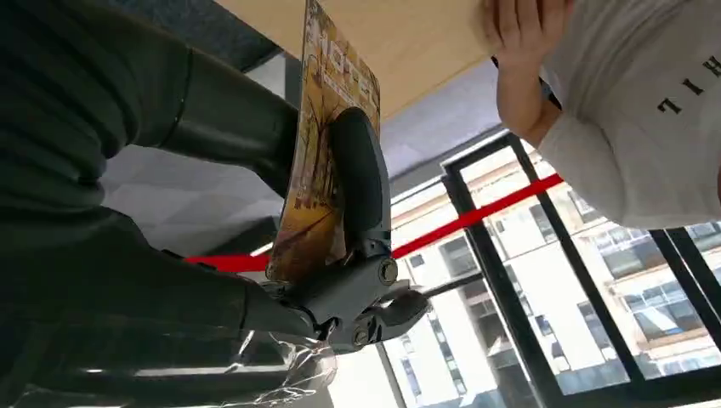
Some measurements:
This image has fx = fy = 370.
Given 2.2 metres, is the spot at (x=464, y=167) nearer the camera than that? no
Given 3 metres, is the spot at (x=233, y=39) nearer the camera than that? yes
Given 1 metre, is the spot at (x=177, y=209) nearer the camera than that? no
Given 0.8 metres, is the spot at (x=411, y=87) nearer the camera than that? yes
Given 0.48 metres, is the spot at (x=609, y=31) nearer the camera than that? no
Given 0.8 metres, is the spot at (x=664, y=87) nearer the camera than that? yes
